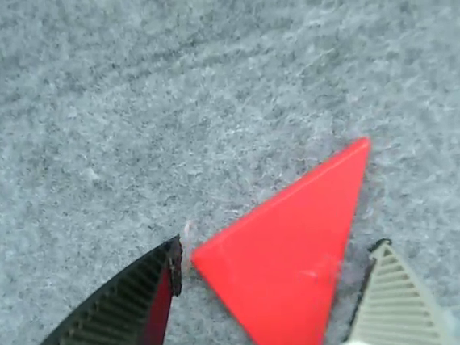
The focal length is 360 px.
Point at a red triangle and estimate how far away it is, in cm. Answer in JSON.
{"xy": [270, 266], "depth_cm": 12.1}
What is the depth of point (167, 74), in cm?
11.9
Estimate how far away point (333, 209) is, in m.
0.112
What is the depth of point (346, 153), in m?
0.109
